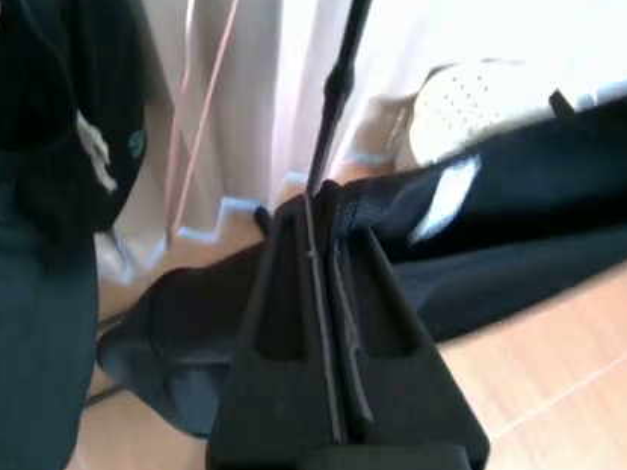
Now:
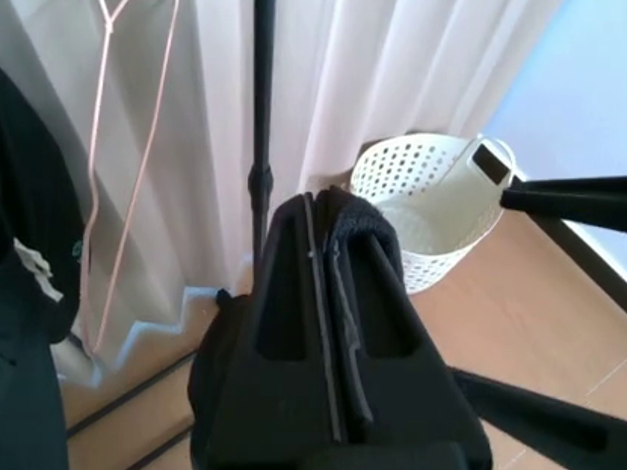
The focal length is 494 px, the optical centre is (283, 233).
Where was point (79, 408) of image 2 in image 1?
[110, 304]
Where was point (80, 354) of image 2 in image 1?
[117, 248]
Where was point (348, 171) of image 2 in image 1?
[412, 96]
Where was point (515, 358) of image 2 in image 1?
[552, 315]
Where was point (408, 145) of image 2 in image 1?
[478, 77]
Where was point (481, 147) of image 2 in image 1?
[556, 91]
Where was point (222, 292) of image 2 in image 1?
[261, 209]
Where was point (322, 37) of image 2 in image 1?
out of view
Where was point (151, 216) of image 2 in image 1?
[203, 118]
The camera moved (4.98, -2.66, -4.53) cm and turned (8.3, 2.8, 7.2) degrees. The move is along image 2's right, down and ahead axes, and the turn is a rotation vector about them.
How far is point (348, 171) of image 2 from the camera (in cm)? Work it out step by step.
Same point in image 1: (412, 96)
Lens distortion: small
Corrected for the turn = (412, 96) rotated by (-8.3, -2.8, -7.2) degrees = (370, 159)
Shift in x = 370 - 348 = 22 px
Pixels from centre = 370 - 283 = 87 px
Depth = (focal length * move right - pixels from centre * move ahead) / shift = (494 * 4.98 - 87 * (-4.53)) / 22 = (2460.12 - (-394.11)) / 22 = 2854.23 / 22 = 129.7 cm
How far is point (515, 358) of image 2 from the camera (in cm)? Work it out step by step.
Same point in image 1: (552, 315)
Lens distortion: small
Corrected for the turn = (552, 315) rotated by (-8.3, -2.8, -7.2) degrees = (542, 354)
Shift in x = 542 - 515 = 27 px
Pixels from centre = 542 - 283 = 259 px
Depth = (focal length * move right - pixels from centre * move ahead) / shift = (494 * 4.98 - 259 * (-4.53)) / 27 = (2460.12 - (-1173.27)) / 27 = 3633.39 / 27 = 134.6 cm
